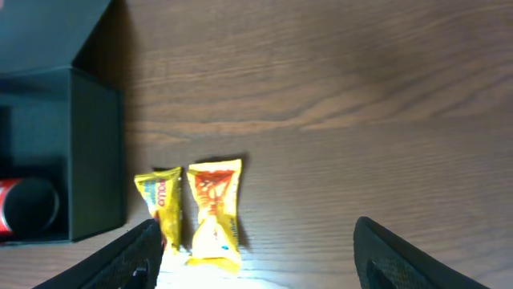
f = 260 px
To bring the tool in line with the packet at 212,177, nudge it left.
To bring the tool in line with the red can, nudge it left.
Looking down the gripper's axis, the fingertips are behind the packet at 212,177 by 180mm.
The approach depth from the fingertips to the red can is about 177mm.
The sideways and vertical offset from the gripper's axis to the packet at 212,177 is 48mm to the left and 86mm down.
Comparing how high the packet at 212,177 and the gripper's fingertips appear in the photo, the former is higher.
